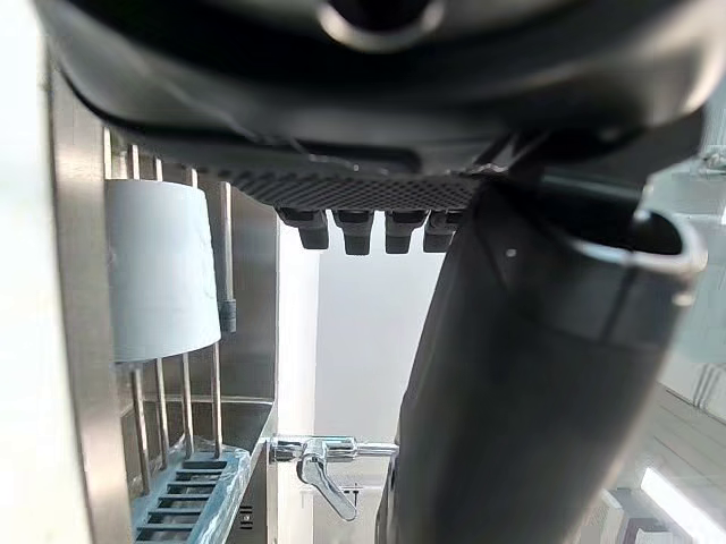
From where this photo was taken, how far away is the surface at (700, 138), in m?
0.045 metres.
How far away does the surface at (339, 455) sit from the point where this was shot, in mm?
537 millimetres.
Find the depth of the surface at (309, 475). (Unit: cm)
50.0 centimetres.
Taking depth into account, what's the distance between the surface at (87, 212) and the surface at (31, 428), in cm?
9.4 centimetres.
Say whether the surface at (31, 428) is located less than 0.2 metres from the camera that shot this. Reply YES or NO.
YES.
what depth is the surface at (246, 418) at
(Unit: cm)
48.8 centimetres.
